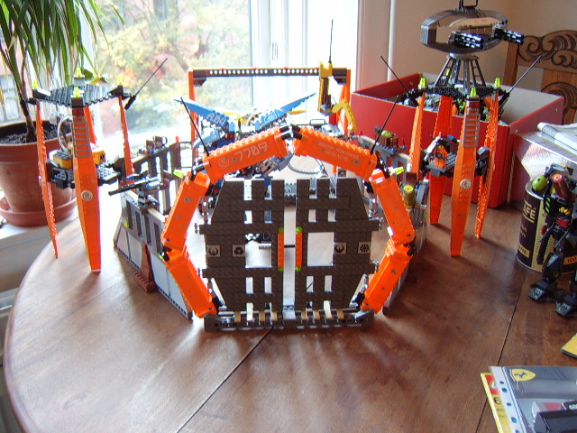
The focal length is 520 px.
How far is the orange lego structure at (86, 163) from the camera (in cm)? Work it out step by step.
Opposite edges: (74, 78), (100, 271)
True span ≈ 30.5 cm
Apparent span = √((100 − 74)² + (271 − 78)²) = 195 px
Distance from the camera = focal length × true span ÷ apparent span = 520 × 30.5 ÷ 195 = 81.3 cm
